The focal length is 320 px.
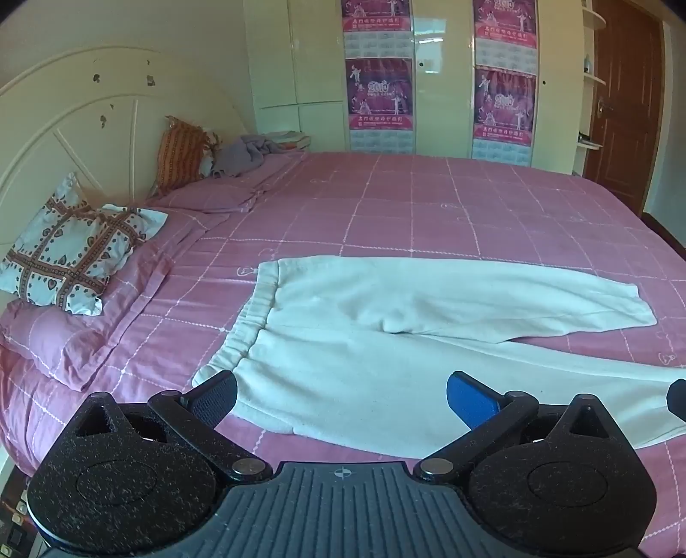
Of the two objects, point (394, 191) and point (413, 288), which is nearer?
point (413, 288)

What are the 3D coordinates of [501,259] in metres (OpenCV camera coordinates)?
(0.345, -0.087, 0.634)

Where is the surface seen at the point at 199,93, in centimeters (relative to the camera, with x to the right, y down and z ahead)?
(-66.3, -95.0, 115.3)

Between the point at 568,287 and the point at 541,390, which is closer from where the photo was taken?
the point at 541,390

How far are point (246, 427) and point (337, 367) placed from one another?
15.1cm

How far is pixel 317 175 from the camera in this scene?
116.3 cm

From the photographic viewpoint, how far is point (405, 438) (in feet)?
1.177

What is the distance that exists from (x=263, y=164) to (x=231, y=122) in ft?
1.714

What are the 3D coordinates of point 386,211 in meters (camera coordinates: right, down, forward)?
(0.114, -0.230, 0.820)

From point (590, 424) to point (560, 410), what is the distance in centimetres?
1.2

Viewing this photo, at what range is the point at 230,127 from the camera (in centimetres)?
145.7

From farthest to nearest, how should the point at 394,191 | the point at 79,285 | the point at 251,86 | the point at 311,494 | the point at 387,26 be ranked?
the point at 251,86, the point at 387,26, the point at 394,191, the point at 79,285, the point at 311,494

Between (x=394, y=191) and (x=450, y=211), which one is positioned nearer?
(x=450, y=211)

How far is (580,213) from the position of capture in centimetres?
82.7

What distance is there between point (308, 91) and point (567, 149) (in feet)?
5.459

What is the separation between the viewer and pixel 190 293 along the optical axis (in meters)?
0.631

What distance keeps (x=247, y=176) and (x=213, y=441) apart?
1228 mm

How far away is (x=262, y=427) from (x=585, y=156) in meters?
2.762

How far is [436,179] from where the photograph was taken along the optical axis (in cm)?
105.2

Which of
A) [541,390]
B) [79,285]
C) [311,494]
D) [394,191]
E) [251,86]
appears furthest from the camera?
[251,86]

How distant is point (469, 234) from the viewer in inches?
27.96

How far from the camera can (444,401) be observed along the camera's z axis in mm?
395

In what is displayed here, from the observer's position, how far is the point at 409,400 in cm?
40.1
